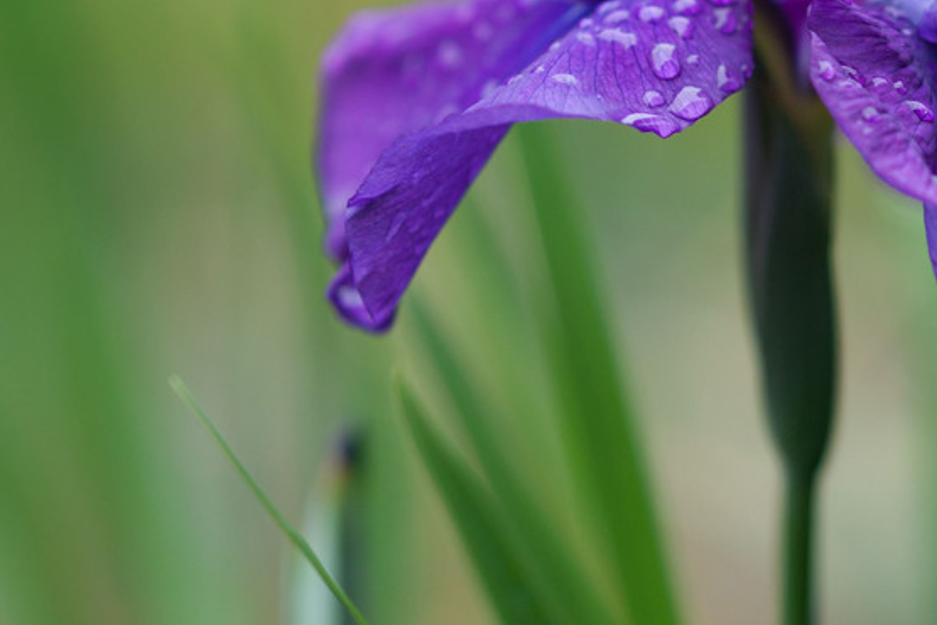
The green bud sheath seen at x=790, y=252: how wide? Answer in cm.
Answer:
1 cm
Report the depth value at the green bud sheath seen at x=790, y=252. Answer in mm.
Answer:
296 mm
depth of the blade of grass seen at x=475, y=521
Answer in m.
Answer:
0.29 m
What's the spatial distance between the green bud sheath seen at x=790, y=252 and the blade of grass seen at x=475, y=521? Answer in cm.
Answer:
6 cm
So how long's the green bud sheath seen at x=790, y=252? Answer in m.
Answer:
0.06 m
